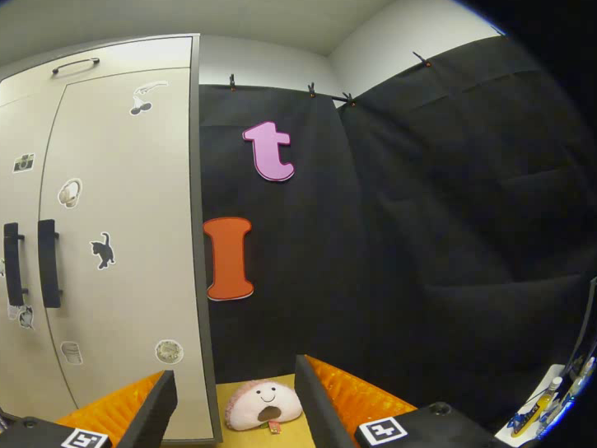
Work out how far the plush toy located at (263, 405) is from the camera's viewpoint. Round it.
0.53 m from the camera.
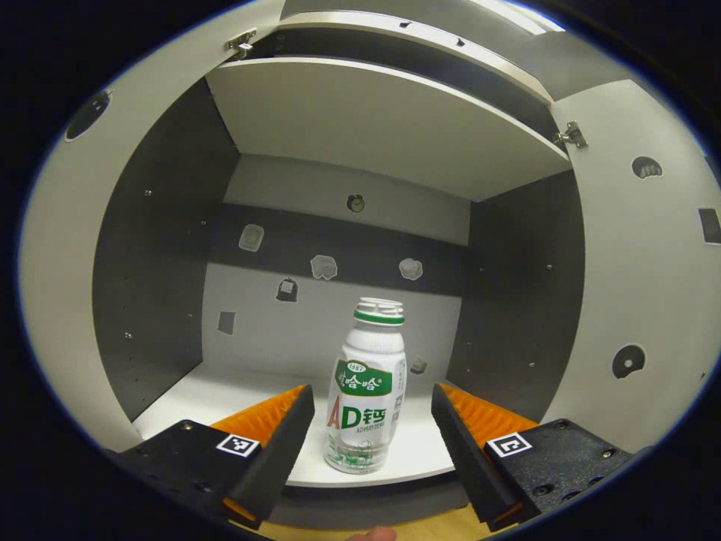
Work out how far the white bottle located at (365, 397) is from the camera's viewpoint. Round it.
0.15 m from the camera.
